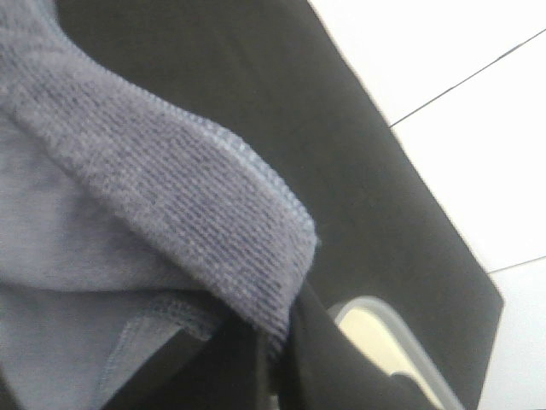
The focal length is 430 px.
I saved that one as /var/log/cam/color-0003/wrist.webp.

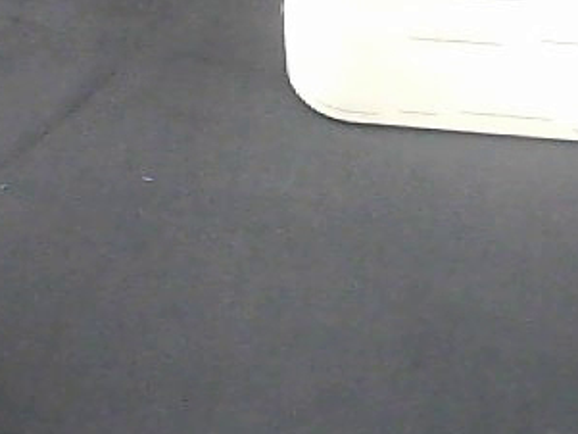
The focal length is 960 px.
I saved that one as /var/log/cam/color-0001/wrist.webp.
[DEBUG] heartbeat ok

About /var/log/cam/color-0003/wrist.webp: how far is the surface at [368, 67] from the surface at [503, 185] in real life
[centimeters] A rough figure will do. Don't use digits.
thirty-five centimetres
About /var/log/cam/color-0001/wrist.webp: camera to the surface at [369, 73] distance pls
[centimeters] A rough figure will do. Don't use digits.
thirty-nine centimetres
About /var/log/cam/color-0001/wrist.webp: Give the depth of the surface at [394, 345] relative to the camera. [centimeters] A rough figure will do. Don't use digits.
thirty-six centimetres
